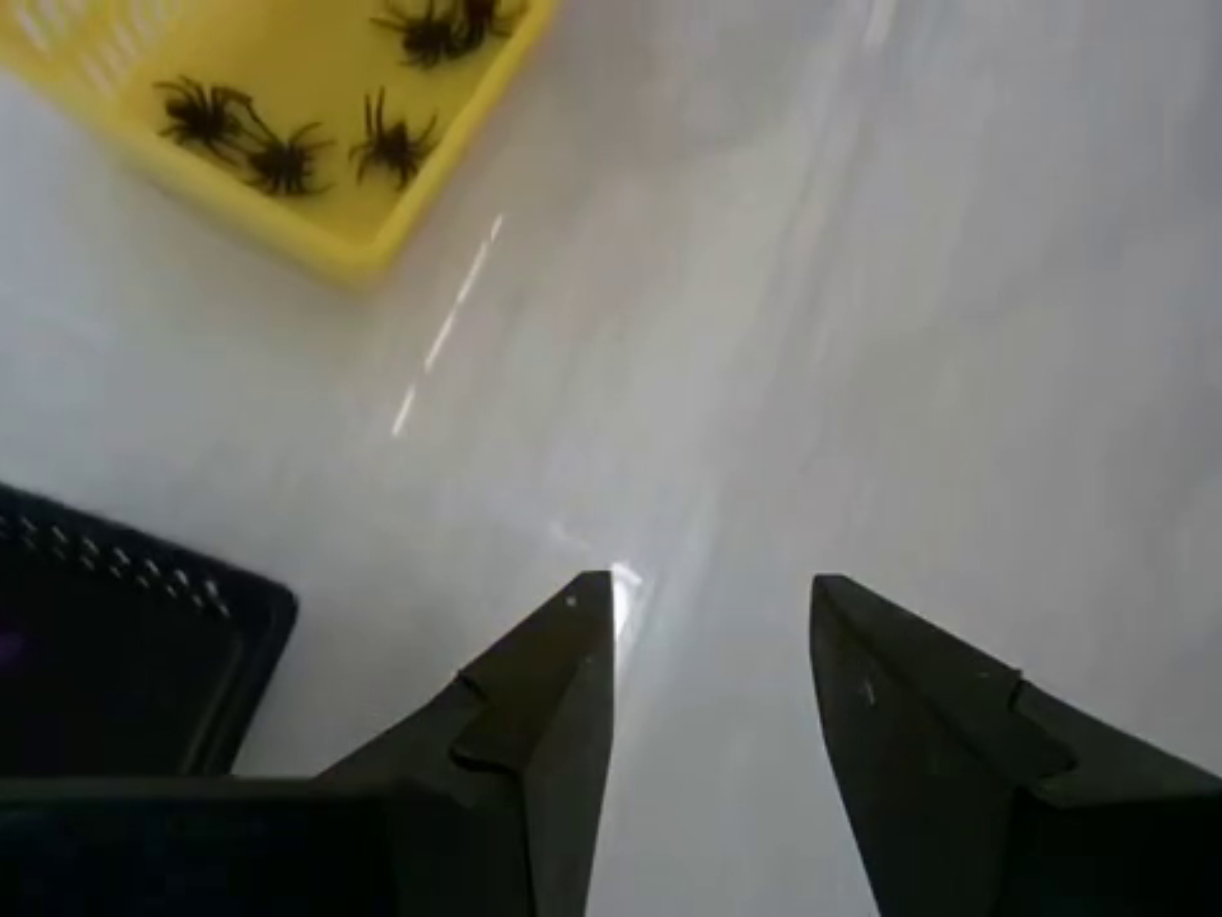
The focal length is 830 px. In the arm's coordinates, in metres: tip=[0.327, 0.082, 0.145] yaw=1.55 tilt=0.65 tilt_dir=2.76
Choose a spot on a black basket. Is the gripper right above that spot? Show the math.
Black basket: pixel (49, 648)
Spot straight below the gripper: (550, 650)
Offset right in the picture ≈ -0.130 m
Offset up in the picture ≈ -0.002 m
Picture right, in the arm's axes = (cos(yaw), sin(yaw)) = (cos(1.55), sin(1.55)) = (0.021, 1.000)
Picture up, in the arm's axes = (-sin(yaw), cos(yaw)) = (-1.000, 0.021)
Move = offset right × picture right + offset up × picture up = -0.130 × (0.021, 1.000) + (-0.002) × (-1.000, 0.021) = (-0.001, -0.130) m
New position = tip + move = (0.327, 0.082) + (-0.001, -0.130) = (0.326, -0.048) m
Length of the move = √((-0.001)² + (-0.130)²) = 0.130 m
Lined up (within 0.02 m)? 0.130 ≥ 0.02, so no
